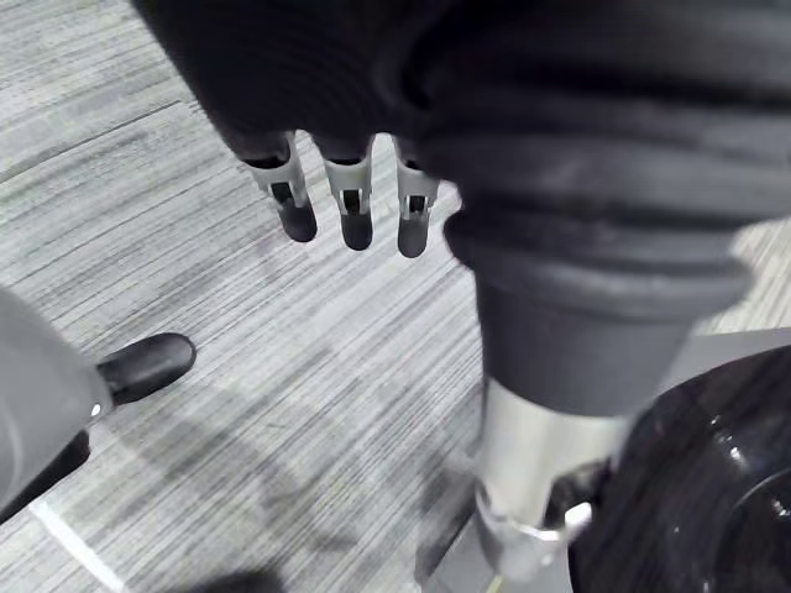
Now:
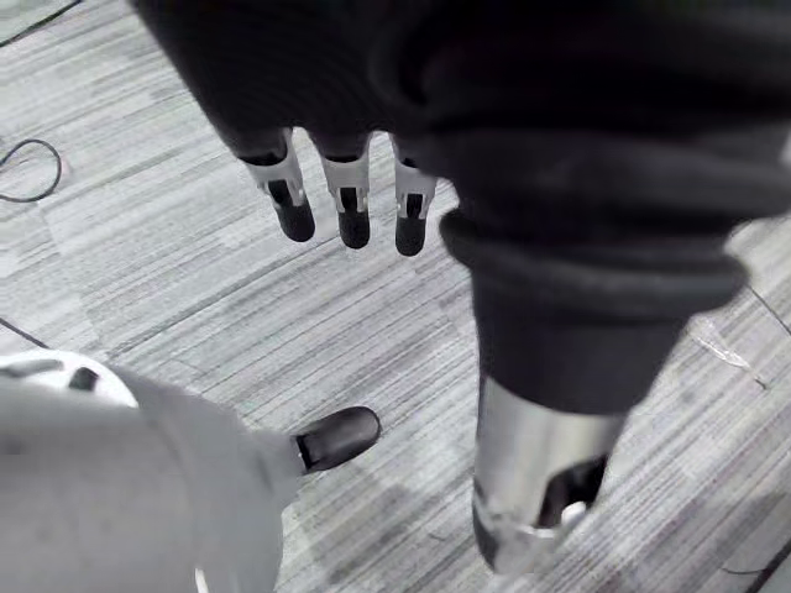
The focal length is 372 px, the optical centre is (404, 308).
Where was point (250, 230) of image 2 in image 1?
[6, 110]
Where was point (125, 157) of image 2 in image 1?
out of view
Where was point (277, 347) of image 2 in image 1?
[63, 254]
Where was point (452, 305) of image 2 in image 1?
hidden
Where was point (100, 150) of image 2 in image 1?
out of view
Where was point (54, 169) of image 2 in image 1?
out of view
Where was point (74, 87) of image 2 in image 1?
out of view
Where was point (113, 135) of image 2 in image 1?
out of view
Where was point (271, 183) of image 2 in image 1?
on the gripper
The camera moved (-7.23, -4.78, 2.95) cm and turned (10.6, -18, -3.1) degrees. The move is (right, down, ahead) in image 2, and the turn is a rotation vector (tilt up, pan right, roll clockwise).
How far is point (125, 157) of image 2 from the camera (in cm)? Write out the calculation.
Match in image 1: out of view, so can't triangulate
Depth by eye ~ 66.1 cm
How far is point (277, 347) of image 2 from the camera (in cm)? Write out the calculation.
Match in image 1: (63, 254)
Lens distortion: small
With the camera's turn undone = (63, 254) rotated by (-10.6, 18, 3.1) degrees = (238, 315)
Disparity in x = 238 - 277 = -39 px
Pixels from centre = 238 - 404 = -166 px
Depth = (focal length * move right - pixels from centre * move ahead) / disparity = (372 * (-7.23) - (-166) * 2.95) / (-39) = (-2689.56 - (-489.7)) / (-39) = -2199.86 / (-39) = 56.4 cm
